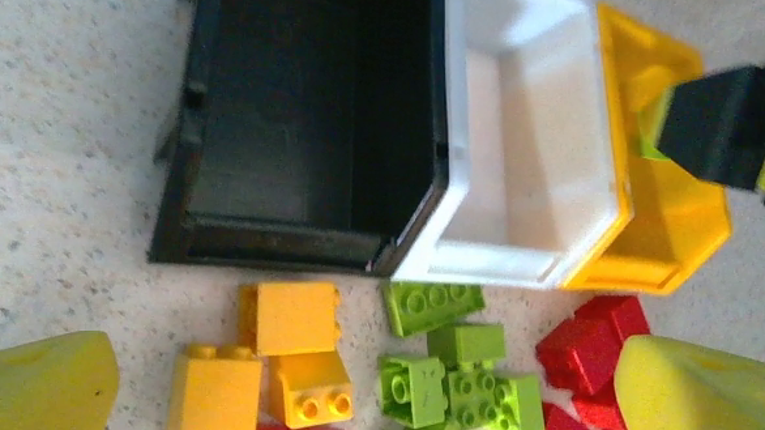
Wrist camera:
Counting the green brick at <419, 307> and the yellow lego at <214, 403>, how many lie further left in the image than the yellow lego at <214, 403>: one or none?
Answer:
None
If the green brick at <419, 307> and the yellow lego at <214, 403> traded places, would the green brick at <419, 307> then be on the left or right of the yellow lego at <214, 403> in the photo?
Answer:
Left
